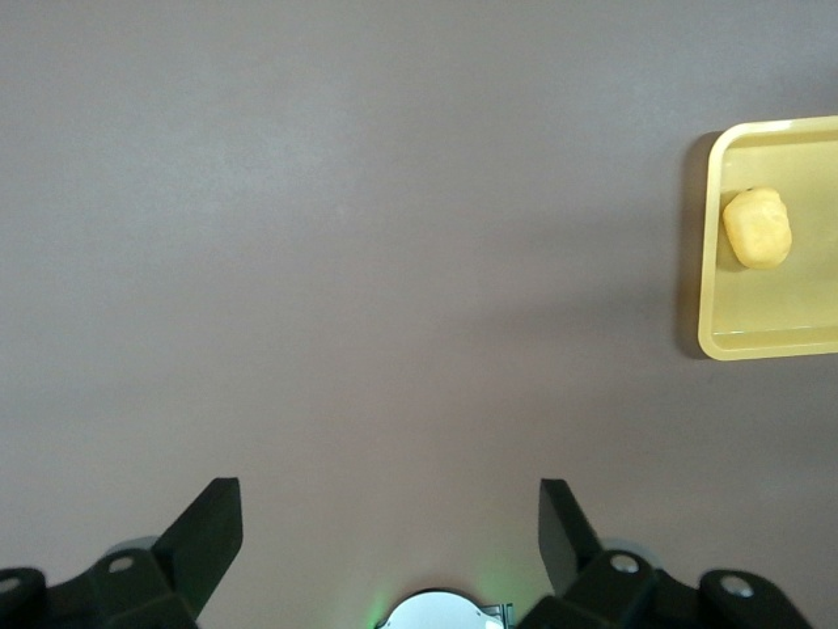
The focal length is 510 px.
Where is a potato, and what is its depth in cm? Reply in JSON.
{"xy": [757, 226], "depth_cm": 54.5}
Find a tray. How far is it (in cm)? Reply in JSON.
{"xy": [787, 308], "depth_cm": 59.2}
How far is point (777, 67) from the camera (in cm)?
53.0
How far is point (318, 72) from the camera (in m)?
0.534
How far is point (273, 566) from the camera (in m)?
0.677
